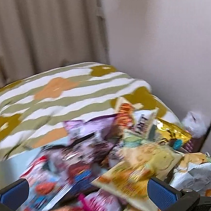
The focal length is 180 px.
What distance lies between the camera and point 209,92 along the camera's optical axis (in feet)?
2.792

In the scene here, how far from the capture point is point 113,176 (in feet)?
0.858

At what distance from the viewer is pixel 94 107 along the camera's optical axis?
36.30 inches

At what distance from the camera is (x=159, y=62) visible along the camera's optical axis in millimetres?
1114

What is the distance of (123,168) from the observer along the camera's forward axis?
10.58 inches

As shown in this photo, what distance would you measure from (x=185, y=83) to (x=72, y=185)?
2.951ft

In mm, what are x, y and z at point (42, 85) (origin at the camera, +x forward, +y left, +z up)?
(1133, 404, 138)

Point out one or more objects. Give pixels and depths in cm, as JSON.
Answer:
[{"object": "yellow bag", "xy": [141, 171], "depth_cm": 25.0}]

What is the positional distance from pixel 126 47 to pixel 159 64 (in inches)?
13.92

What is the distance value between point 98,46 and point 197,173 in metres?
1.475

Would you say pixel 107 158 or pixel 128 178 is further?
pixel 107 158

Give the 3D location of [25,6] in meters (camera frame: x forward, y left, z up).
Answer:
(1.180, 0.582, 0.799)

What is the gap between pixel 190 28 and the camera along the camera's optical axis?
81.7 centimetres

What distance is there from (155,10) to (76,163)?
100.1cm

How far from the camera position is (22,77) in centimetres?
138.1

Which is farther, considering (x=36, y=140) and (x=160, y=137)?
(x=36, y=140)

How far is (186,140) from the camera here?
0.329 meters

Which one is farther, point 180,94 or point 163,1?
point 180,94
